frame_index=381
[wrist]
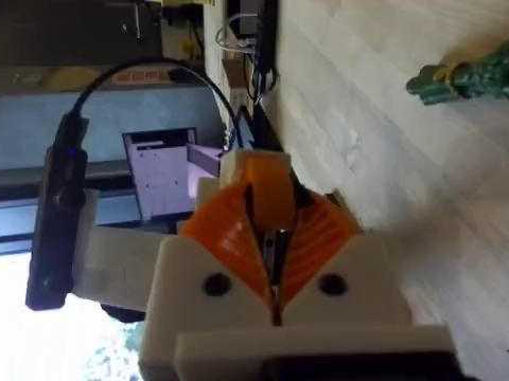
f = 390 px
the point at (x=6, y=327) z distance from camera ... 2.445 metres
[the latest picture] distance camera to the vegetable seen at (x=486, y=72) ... 0.226 metres
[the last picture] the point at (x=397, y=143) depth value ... 0.367 metres
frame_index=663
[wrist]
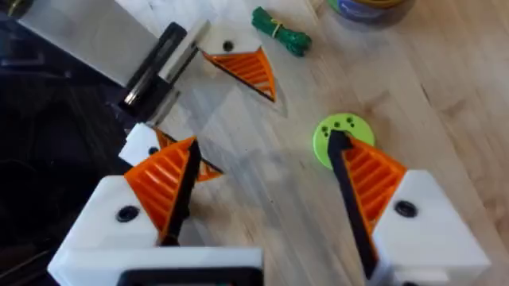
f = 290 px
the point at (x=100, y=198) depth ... 0.135 metres
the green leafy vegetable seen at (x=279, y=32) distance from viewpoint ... 0.450 metres
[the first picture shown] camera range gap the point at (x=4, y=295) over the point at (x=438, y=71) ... 2.262 metres
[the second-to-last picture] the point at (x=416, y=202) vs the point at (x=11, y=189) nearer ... the point at (x=416, y=202)
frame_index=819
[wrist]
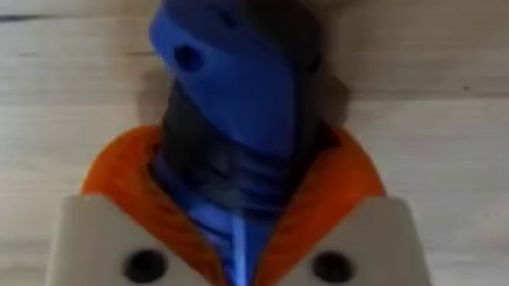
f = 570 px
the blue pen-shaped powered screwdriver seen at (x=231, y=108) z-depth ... 0.163 metres
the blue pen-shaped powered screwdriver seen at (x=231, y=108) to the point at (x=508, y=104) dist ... 0.099 metres
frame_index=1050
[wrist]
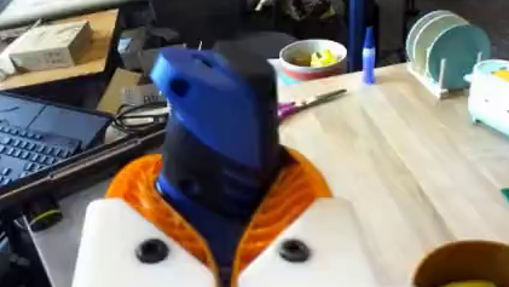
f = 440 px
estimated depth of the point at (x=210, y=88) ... 0.151 metres
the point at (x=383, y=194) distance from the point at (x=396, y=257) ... 0.116 metres
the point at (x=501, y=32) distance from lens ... 2.799 metres
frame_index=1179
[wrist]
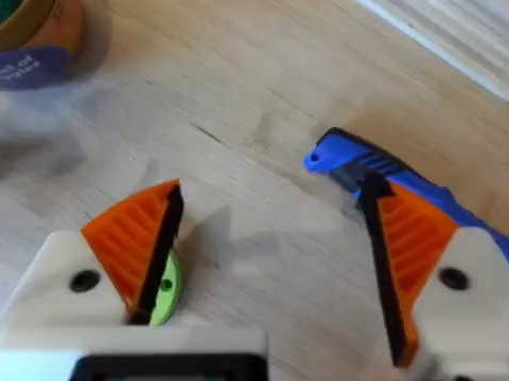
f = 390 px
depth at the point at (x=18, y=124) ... 0.361 metres
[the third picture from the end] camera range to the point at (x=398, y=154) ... 0.213 metres
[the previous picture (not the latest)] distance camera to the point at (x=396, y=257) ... 0.581 metres
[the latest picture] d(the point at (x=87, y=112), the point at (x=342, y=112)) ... 0.240 metres
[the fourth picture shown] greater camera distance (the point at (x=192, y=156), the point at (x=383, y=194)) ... the point at (x=383, y=194)
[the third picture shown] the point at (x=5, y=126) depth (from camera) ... 0.211 metres
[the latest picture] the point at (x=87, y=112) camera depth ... 0.365 metres
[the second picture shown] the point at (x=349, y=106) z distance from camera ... 0.458 metres
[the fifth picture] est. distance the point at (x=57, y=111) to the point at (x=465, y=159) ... 0.384 metres
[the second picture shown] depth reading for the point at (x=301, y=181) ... 0.460 metres
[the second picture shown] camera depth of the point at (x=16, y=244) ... 1.169 metres
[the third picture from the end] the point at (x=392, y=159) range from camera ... 0.215 metres
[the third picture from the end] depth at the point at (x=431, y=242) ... 0.243 metres
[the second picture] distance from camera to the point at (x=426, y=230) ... 0.112 metres
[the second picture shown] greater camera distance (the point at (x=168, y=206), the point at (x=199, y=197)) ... the point at (x=199, y=197)
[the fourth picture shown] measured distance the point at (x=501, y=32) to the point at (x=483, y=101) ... 2.408 metres
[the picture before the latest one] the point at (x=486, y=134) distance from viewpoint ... 0.767 metres
